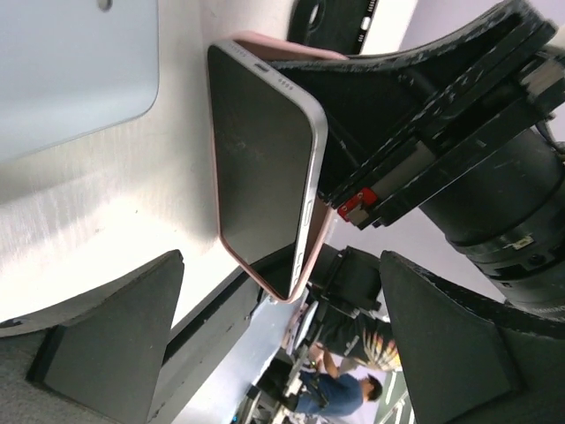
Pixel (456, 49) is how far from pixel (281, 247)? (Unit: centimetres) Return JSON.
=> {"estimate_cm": 12.5}
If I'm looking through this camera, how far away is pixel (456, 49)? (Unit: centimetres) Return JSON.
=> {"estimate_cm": 11.9}
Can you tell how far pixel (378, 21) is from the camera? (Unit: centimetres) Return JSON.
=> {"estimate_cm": 39.1}
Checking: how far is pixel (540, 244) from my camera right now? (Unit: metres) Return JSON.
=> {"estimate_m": 0.135}
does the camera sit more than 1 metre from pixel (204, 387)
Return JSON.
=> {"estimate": false}
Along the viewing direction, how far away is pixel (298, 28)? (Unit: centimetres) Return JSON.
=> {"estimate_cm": 22.4}
